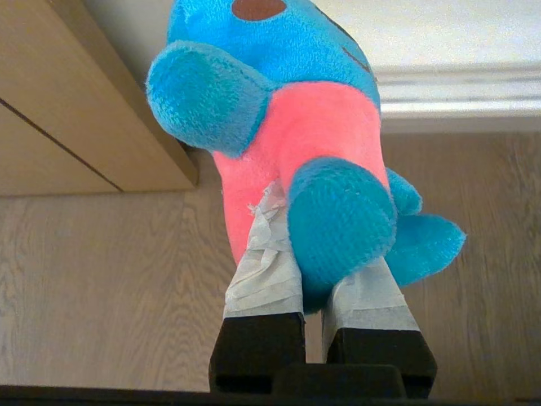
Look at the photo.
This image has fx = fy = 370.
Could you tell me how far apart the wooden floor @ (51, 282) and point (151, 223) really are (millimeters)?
Approximately 224 millimeters.

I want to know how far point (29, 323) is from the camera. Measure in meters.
About 0.690 meters.

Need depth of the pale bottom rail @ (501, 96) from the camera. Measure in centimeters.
It's about 67.7 centimeters away.

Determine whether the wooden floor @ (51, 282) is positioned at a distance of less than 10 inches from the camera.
No.

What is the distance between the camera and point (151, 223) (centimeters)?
Depth: 72.7 centimeters.

